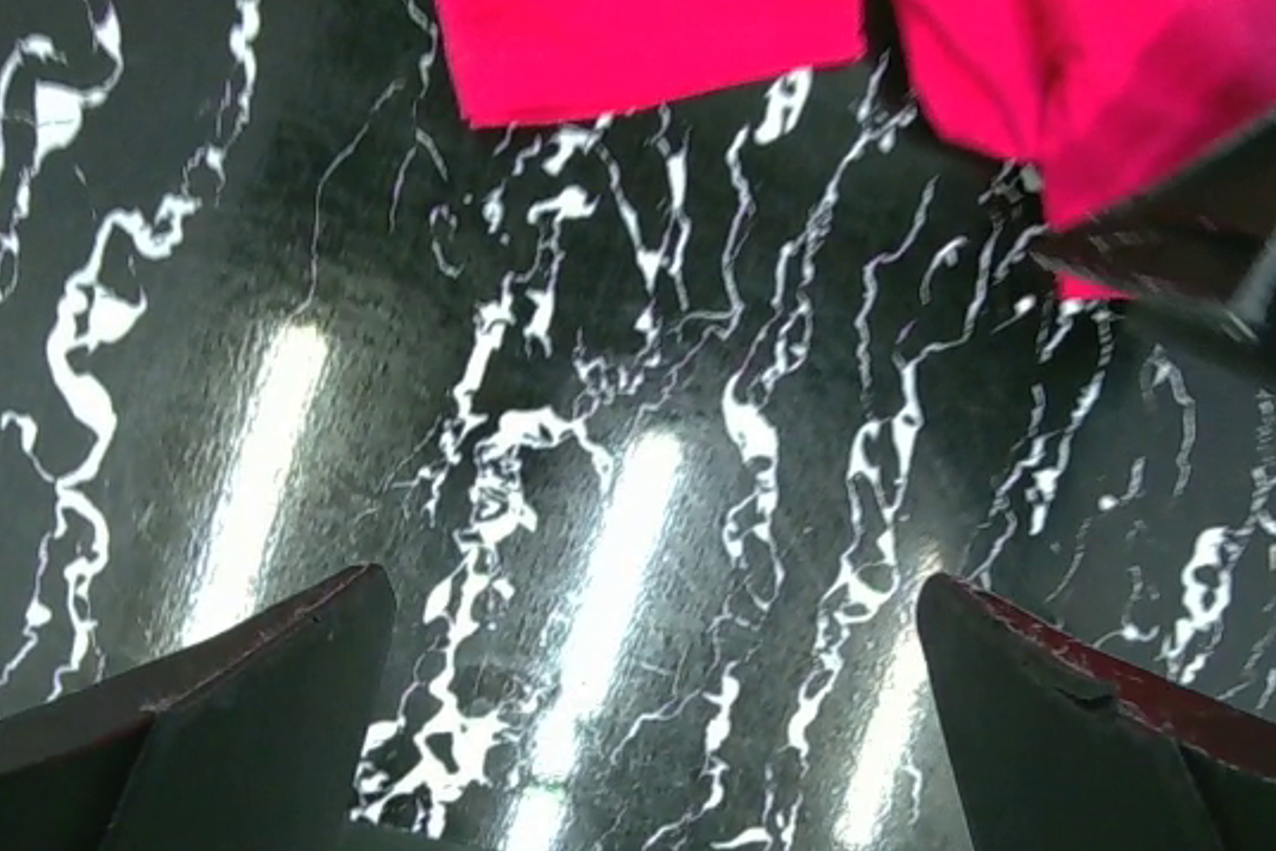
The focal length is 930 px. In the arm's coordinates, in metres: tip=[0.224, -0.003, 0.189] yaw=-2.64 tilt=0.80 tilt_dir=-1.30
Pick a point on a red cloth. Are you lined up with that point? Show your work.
Red cloth: pixel (1094, 34)
Where the gripper would land if lowered straight down: (540, 474)
Error right in the image ~ 0.181 m
Error up in the image ~ 0.152 m
Image right, in the arm's axes = (cos(yaw), sin(yaw)) = (cos(-2.64), sin(-2.64)) = (-0.877, -0.481)
Image up, in the arm's axes = (-sin(yaw), cos(yaw)) = (0.481, -0.877)
Move = error right * image right + error up * image up = 0.181 * (-0.877, -0.481) + 0.152 * (0.481, -0.877) = (-0.086, -0.220) m
Target = tip + move = (0.224, -0.003) + (-0.086, -0.220) = (0.138, -0.223) m
Length of the move = sqrt((-0.086)**2 + (-0.220)**2) = 0.236 m
Lined up (within 0.02 m)? 0.236 >= 0.02, so no
